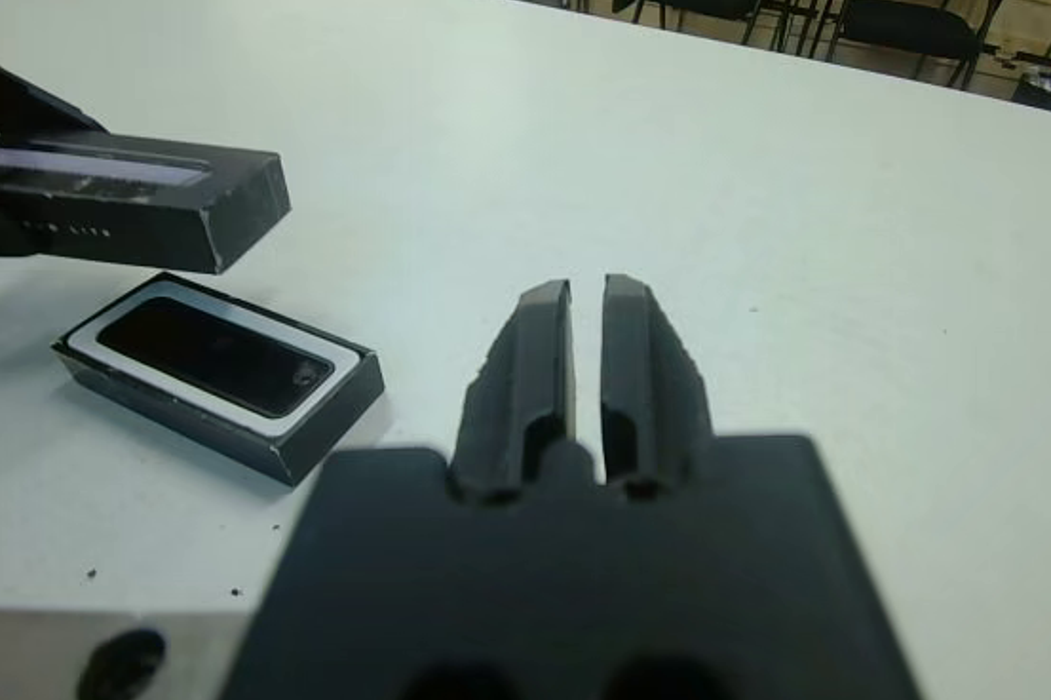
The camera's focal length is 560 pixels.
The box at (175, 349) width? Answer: I'd say 5 cm.
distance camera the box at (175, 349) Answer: Maybe 20 cm.
